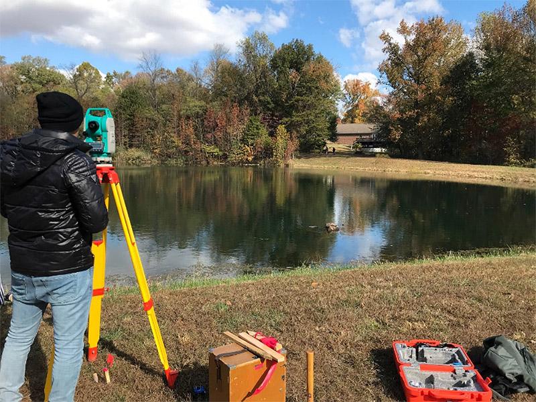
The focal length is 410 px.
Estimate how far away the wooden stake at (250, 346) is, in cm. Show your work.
Opposite edges: (223, 332), (271, 359)
Physical size ≈ 35.3 cm
Size in pixels = √((271 - 223)² + (359 - 332)²) = 55 px
Distance from the camera = focal length × physical size / size in pixels = 410 × 35.3 / 55 = 263.1 cm
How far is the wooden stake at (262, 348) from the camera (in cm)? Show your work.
Opposite edges: (242, 332), (280, 362)
Physical size ≈ 31.1 cm
Size in pixels = √((280 - 242)² + (362 - 332)²) = 48 px
Distance from the camera = focal length × physical size / size in pixels = 410 × 31.1 / 48 = 265.6 cm
